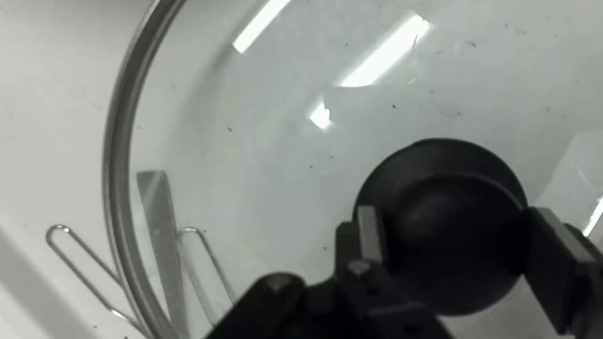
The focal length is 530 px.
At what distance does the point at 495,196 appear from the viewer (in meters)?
0.151

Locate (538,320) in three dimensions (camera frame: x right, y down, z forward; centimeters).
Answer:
(13.7, 8.8, 29.1)

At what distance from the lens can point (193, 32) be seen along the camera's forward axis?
27.8 centimetres

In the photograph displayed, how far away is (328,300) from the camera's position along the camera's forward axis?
0.120m

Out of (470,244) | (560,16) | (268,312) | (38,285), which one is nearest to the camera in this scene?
(268,312)

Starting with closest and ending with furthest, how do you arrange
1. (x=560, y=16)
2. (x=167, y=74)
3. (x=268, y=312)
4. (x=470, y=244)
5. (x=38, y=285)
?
(x=268, y=312)
(x=470, y=244)
(x=560, y=16)
(x=167, y=74)
(x=38, y=285)

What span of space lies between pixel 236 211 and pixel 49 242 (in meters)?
0.110

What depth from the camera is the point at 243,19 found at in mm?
273

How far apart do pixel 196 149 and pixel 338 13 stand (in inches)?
4.12

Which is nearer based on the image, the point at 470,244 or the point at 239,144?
the point at 470,244

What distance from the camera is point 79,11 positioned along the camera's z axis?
0.927ft

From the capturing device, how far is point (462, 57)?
0.866 ft

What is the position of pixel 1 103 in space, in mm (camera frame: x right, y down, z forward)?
(-159, -35, 300)

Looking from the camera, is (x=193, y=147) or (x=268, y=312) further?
(x=193, y=147)

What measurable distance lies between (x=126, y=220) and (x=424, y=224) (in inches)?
4.96

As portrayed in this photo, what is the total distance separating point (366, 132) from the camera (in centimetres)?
27.9

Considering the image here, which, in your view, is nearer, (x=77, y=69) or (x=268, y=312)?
(x=268, y=312)

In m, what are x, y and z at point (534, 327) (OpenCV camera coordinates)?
(0.136, 0.093, 0.293)

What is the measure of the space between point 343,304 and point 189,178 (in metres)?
0.196

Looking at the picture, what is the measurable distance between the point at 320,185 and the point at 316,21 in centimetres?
8.6

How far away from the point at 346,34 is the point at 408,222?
0.144m

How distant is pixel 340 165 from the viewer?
0.934 feet

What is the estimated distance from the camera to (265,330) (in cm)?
10.3
